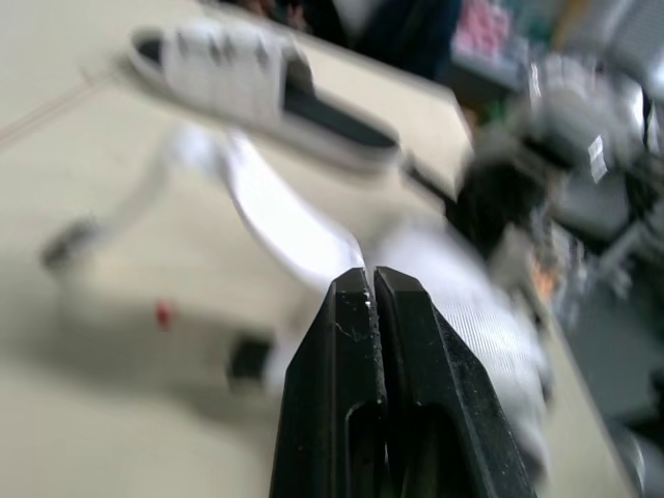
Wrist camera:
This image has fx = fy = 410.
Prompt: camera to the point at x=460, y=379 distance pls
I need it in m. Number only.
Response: 0.062

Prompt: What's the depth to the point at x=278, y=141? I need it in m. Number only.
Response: 0.360

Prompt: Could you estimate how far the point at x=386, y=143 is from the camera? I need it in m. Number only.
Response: 0.365

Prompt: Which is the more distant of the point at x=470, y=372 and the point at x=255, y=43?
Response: point at x=255, y=43

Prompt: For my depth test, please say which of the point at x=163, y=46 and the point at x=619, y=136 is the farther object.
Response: point at x=163, y=46

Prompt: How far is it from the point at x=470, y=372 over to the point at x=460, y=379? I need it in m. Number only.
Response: 0.002

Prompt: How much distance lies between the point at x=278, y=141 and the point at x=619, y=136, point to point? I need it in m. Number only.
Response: 0.252

